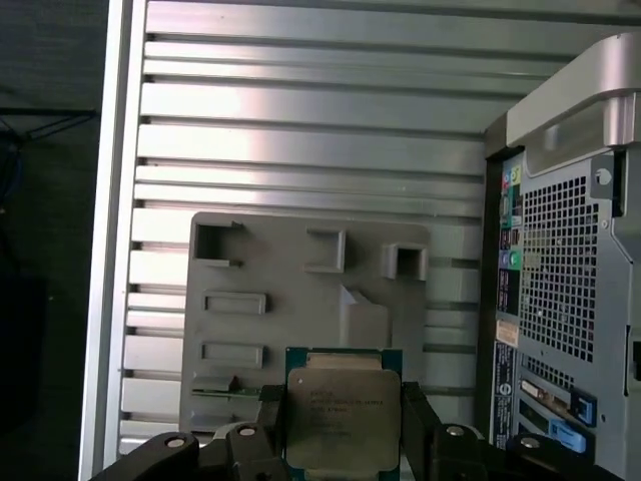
### What distance separates the point at x=304, y=100 from the camera? Report lengths in cm. Leave out the unit.
37.5

### Please compute the straight-line distance between the point at x=621, y=162 and the point at x=394, y=345. Report lengths in cm. Leave out the unit.
22.1

### Given the point at x=621, y=162 and the point at x=166, y=306, return the one farther from the camera.
point at x=166, y=306

### What distance is the point at x=416, y=195 from the camera at? Report lengths in cm. Leave out the unit.
37.2

### Guess how far the point at x=219, y=340 is from the lens. Report lengths in cm. Leave out the unit.
36.0

### Figure out whether the point at x=394, y=345 or the point at x=67, y=293 is nearer the camera.
point at x=394, y=345

### Determine the distance from the point at x=304, y=100 to the point at x=416, y=195. Report lengths in cm. Leave out the unit.
13.8

